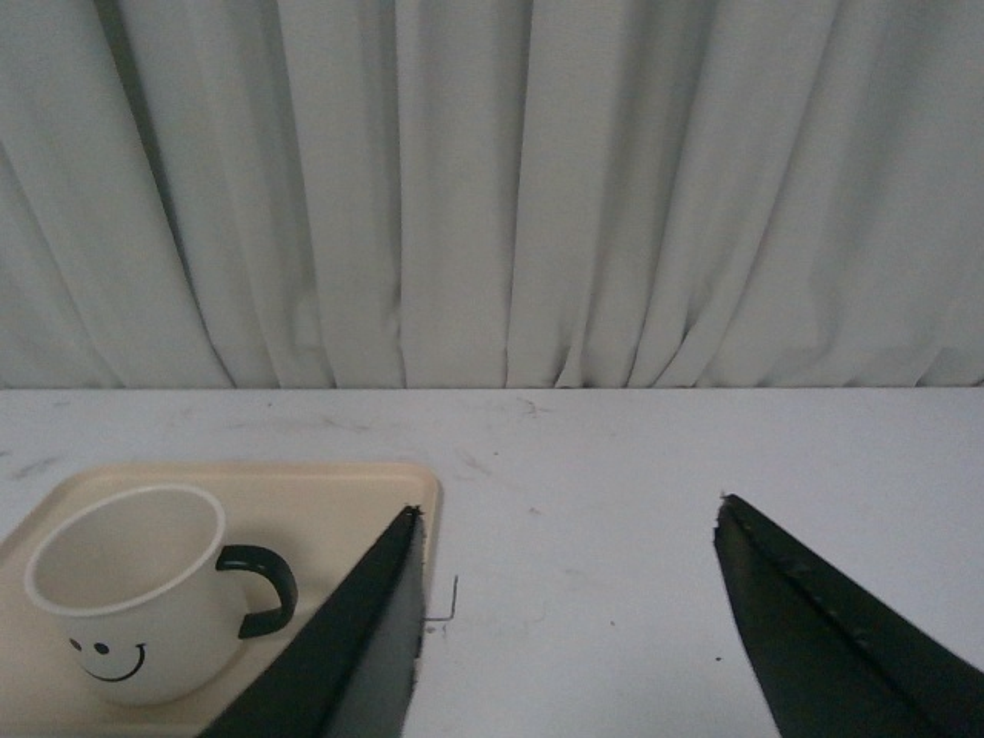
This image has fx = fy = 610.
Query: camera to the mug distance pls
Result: Its depth is about 11.4 inches.
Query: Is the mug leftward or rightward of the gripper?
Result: The mug? left.
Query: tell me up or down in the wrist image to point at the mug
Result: Down from the camera's view.
